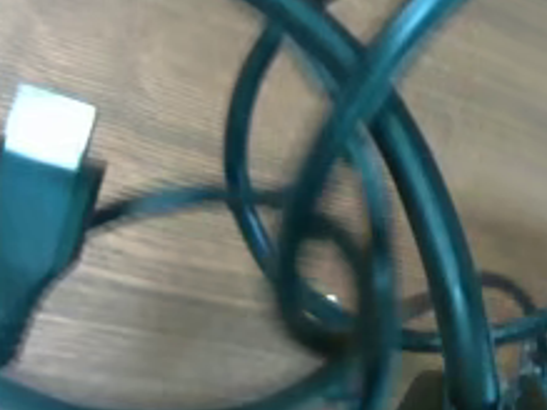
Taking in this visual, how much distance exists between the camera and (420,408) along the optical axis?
83 mm

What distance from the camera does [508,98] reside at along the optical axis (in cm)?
36.3

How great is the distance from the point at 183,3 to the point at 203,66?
0.083 ft

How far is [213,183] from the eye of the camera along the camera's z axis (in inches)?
12.29

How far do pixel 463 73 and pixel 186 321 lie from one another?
160 mm

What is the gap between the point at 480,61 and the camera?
36.2cm

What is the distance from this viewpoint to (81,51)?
306mm

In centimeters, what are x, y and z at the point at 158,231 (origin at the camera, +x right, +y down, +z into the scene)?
(-3.8, 0.8, 30.4)

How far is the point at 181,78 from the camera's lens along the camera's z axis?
1.035 feet

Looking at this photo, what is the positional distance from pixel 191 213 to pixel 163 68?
0.179 ft

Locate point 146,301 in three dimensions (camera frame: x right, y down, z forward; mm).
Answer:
(-40, 32, 299)

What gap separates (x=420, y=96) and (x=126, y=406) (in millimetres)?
166

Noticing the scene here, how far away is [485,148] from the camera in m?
0.354

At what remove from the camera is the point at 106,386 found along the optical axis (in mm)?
290

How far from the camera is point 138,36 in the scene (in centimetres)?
31.3

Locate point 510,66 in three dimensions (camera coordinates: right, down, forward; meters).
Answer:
(0.111, -0.065, 0.367)
